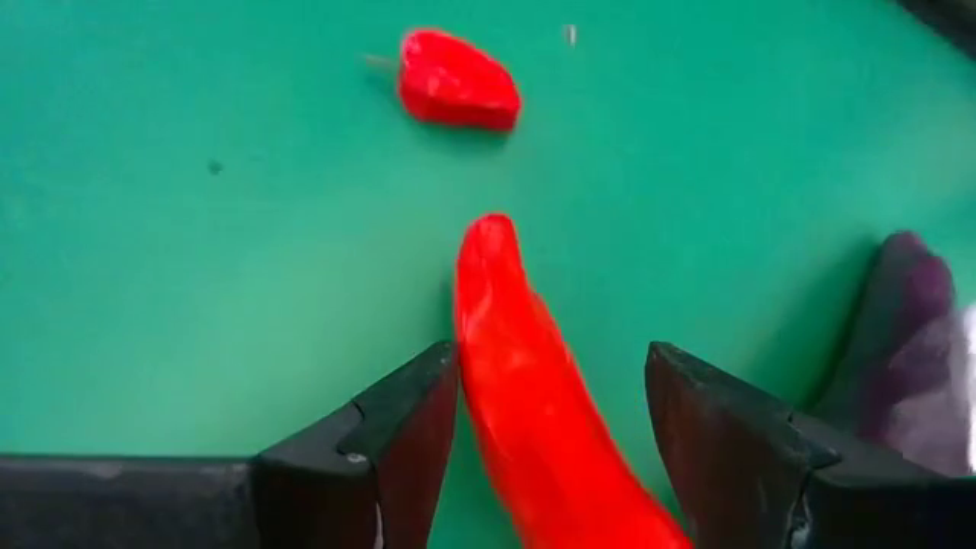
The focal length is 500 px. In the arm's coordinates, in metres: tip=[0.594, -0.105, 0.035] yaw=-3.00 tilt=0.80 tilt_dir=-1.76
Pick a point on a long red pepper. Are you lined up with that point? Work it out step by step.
Long red pepper: at (526, 397)
Going straight down, the gripper lands at: (530, 369)
Gap right in the image: about -0.001 m
Gap up in the image: about -0.007 m
Image right, in the arm's axes = (cos(yaw), sin(yaw)) = (cos(-3.00), sin(-3.00)) = (-0.990, -0.141)
Image up, in the arm's axes = (-sin(yaw), cos(yaw)) = (0.141, -0.990)
Move = gap right * image right + gap up * image up = -0.001 * (-0.990, -0.141) + (-0.007) * (0.141, -0.990) = (0.000, 0.007) m
Target = tip + move = (0.594, -0.105) + (0.000, 0.007) = (0.594, -0.098) m
Length of the move = sqrt(0.000^2 + 0.007^2) = 0.007 m
Lined up (within 0.02 m)? 0.007 < 0.02, so yes
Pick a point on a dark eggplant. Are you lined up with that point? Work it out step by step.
Dark eggplant: at (908, 359)
Going straight down, the gripper lands at: (530, 369)
Gap right in the image: about 0.136 m
Gap up in the image: about 0.013 m
Image right, in the arm's axes = (cos(yaw), sin(yaw)) = (cos(-3.00), sin(-3.00)) = (-0.990, -0.141)
Image up, in the arm's axes = (-sin(yaw), cos(yaw)) = (0.141, -0.990)
Move = gap right * image right + gap up * image up = 0.136 * (-0.990, -0.141) + 0.013 * (0.141, -0.990) = (-0.133, -0.032) m
Target = tip + move = (0.594, -0.105) + (-0.133, -0.032) = (0.461, -0.137) m
Length of the move = sqrt((-0.133)^2 + (-0.032)^2) = 0.137 m
Lined up (within 0.02 m)? 0.137 >= 0.02, so no
